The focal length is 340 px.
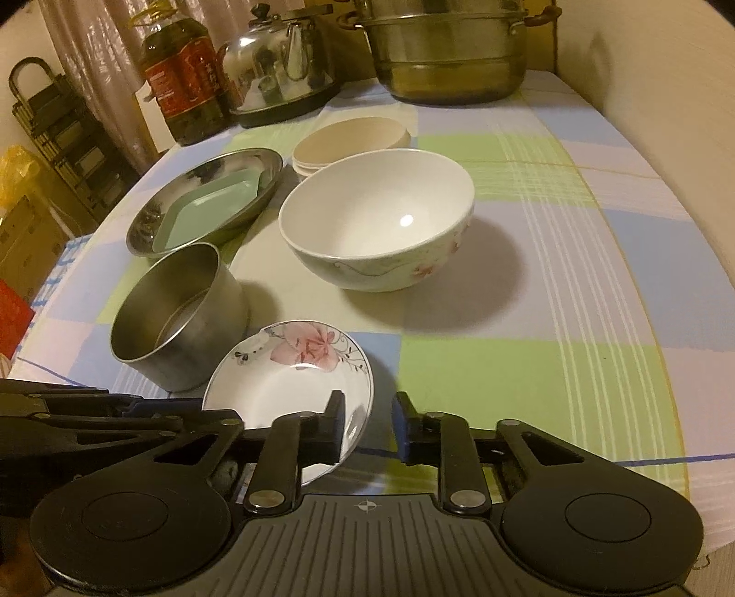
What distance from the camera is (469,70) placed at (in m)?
0.375

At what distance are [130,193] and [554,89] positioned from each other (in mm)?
829

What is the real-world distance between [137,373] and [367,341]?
0.674 ft

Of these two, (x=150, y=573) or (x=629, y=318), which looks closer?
(x=150, y=573)

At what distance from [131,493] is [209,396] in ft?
0.492

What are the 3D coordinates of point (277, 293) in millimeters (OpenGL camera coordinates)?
(-69, 18, -262)

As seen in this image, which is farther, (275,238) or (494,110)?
(494,110)

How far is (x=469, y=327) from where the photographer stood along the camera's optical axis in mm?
207

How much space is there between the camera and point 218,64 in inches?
18.93

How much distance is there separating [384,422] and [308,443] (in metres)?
0.101

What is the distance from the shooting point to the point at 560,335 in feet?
0.615

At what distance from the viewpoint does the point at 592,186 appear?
10.58 inches

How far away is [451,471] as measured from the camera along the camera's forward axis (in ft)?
0.217

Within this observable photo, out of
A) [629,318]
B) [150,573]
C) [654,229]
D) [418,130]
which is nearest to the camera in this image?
[150,573]

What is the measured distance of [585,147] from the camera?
1.030 ft

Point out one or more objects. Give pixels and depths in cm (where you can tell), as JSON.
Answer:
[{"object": "saucer", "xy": [294, 381], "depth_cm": 20.5}, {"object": "steel bowl", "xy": [177, 317]}]

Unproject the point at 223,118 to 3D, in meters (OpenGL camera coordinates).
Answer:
(-0.302, 0.423, -0.595)

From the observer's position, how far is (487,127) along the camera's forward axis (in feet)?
1.225
